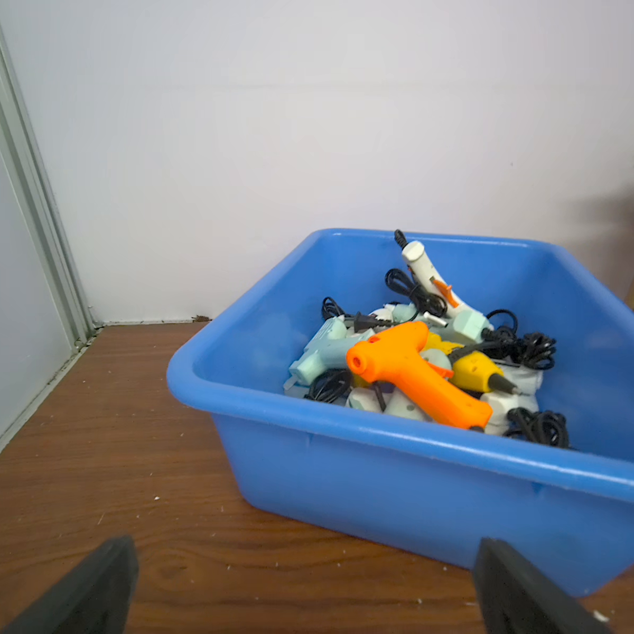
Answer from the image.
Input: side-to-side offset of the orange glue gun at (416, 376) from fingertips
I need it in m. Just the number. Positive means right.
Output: 0.090
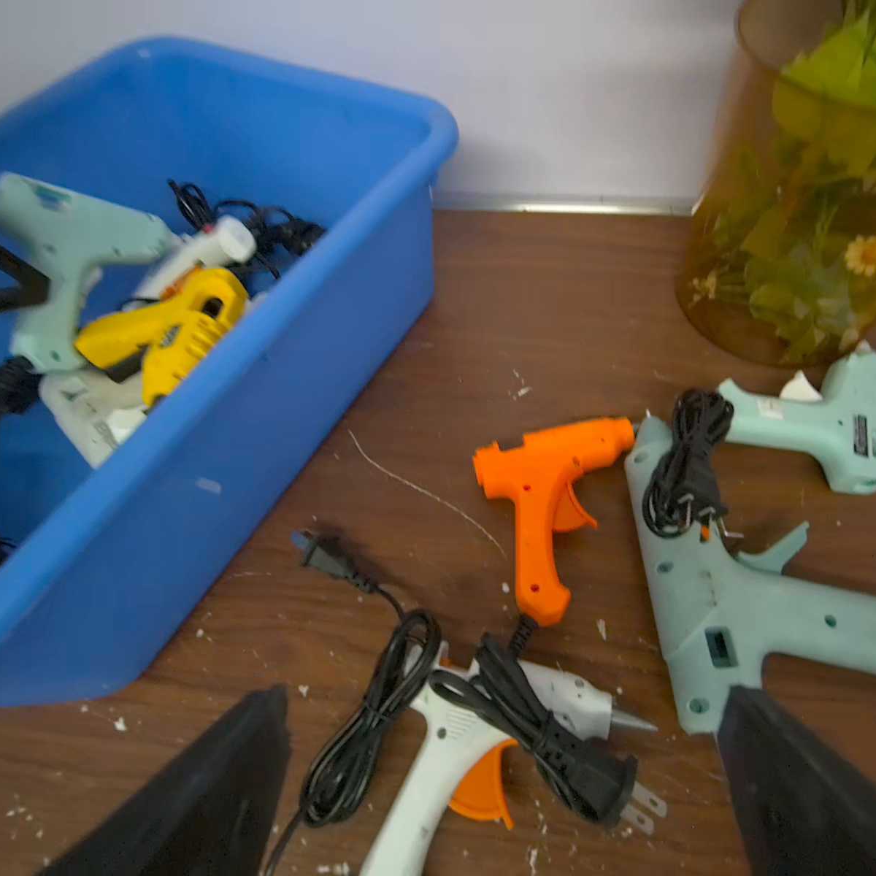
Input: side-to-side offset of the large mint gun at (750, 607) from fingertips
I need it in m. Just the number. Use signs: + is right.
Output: 0.126
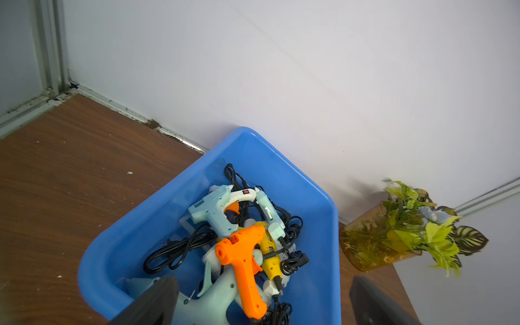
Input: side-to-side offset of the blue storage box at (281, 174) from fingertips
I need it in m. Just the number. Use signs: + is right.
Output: 0.055
